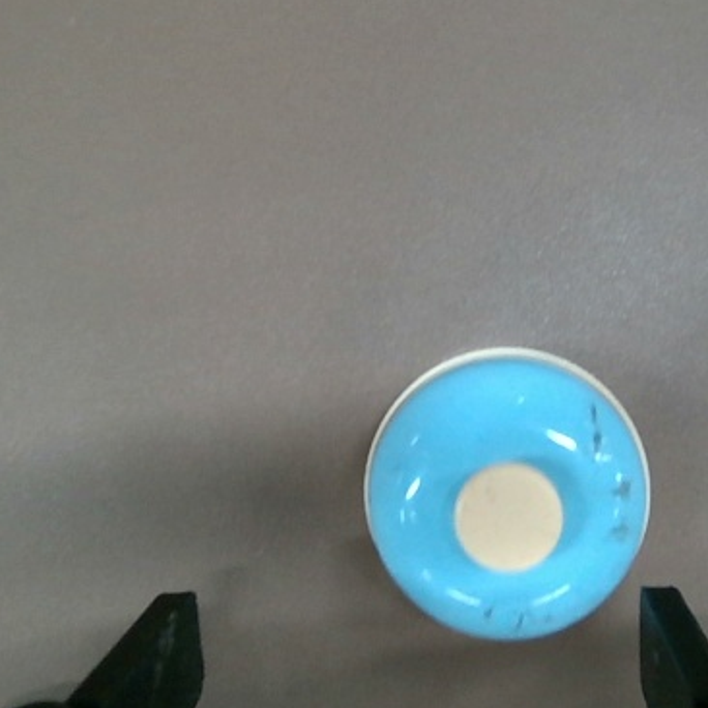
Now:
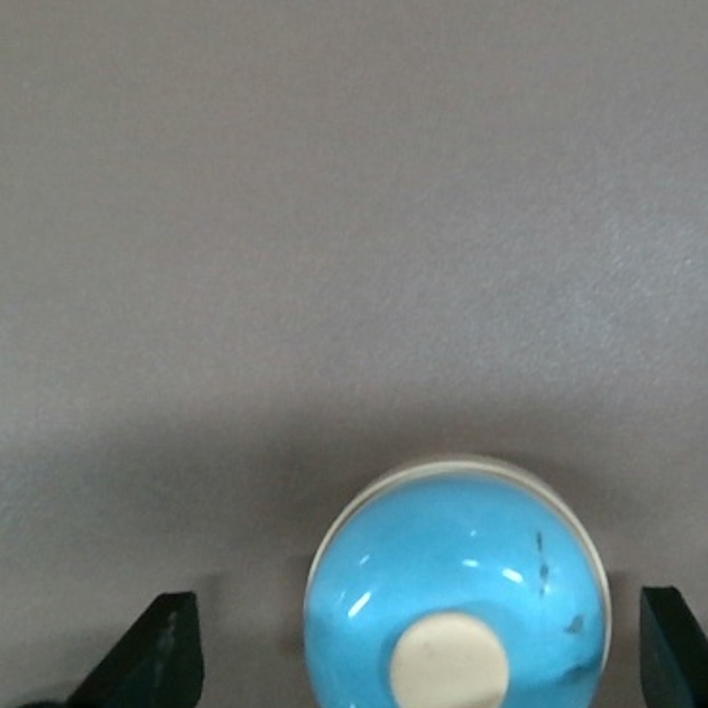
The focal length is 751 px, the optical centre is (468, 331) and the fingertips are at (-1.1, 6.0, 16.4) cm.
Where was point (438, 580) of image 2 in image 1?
[496, 440]
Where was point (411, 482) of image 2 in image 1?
[450, 370]
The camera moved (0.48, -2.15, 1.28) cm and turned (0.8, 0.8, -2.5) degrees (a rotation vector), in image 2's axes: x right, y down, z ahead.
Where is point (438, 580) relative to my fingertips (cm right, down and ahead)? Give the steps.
Same point in image 1: (496, 440)
Lens distortion: small
Corrected for the turn = (496, 440) rotated by (-0.8, -0.8, 2.5) degrees = (481, 452)
Shift in y = 452 − 580 = -128 px
Pixels from centre = 452 − 331 = 121 px
Depth = (focal length × move down − pixels from centre × move ahead) ÷ shift = (751 × (-2.15) − 121 × 1.28) ÷ (-128) = (-1614.65 − 154.88) ÷ (-128) = -1769.53 ÷ (-128) = 13.8 cm
Right of the camera = (x − centre x) × depth ÷ focal length = (438 − 468) × 13.8 ÷ 751 = -0.6 cm
Down from the camera = (y − centre y) × depth ÷ focal length = (580 − 331) × 13.8 ÷ 751 = 4.6 cm
From the fingertips = (right, down, depth) − fingertips = (-0.6, 4.6, 13.8) − (-1.1, 6.0, 16.4) = (0.5, -1.4, -2.6) cm
Would the fingertips close on that exact spot? maybe
